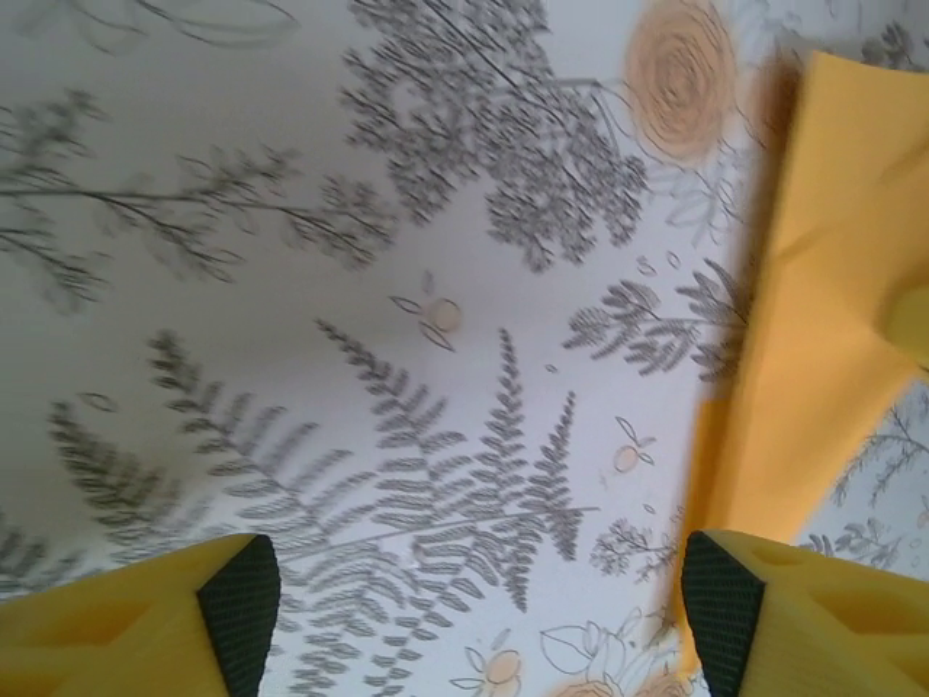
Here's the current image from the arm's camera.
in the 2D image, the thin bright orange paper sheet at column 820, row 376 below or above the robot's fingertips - above
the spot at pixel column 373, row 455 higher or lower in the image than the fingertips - higher
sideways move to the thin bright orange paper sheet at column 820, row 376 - right: 4.3 inches
